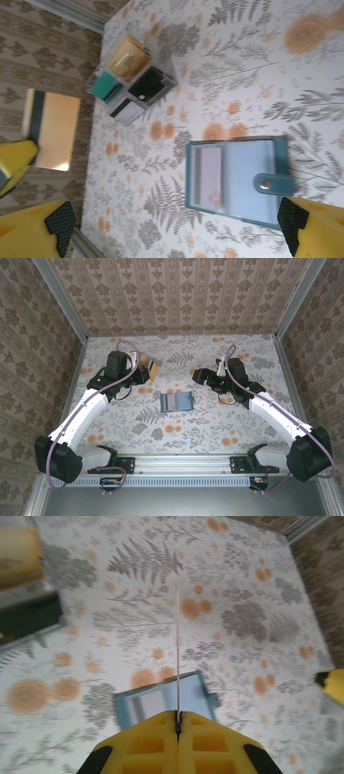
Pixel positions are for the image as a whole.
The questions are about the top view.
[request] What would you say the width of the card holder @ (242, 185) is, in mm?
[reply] about 104 mm
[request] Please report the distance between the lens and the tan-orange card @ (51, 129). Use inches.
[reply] about 9.1 in
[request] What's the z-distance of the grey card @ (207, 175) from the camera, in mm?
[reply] about 309 mm
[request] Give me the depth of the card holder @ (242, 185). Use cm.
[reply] about 26.6 cm
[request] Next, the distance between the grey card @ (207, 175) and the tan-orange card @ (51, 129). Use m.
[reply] about 0.212 m
